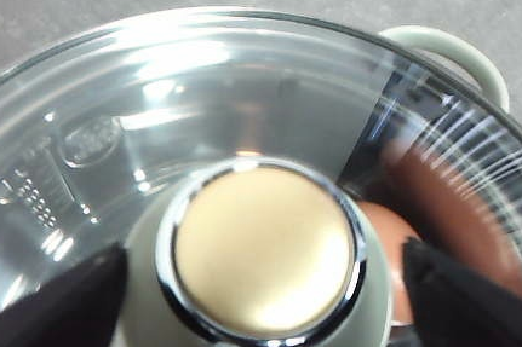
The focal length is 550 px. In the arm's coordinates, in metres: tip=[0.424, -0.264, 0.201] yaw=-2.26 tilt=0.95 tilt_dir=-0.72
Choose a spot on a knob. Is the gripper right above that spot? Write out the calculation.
Knob: pixel (264, 249)
Spot straight below the gripper: (264, 258)
Offset right in the picture ~ 0.000 m
Offset up in the picture ~ -0.004 m
Picture right, in the arm's axes = (cos(yaw), sin(yaw)) = (cos(-2.26), sin(-2.26)) = (-0.636, -0.772)
Picture up, in the arm's axes = (-sin(yaw), cos(yaw)) = (0.772, -0.636)
Move = offset right * picture right + offset up * picture up = 0.000 * (-0.636, -0.772) + (-0.004) * (0.772, -0.636) = (-0.003, 0.003) m
Target = tip + move = (0.424, -0.264) + (-0.003, 0.003) = (0.421, -0.261) m
Distance to move = sqrt((-0.003)**2 + 0.003**2) = 0.004 m
Lined up (within 0.02 m)? 0.004 < 0.02, so yes
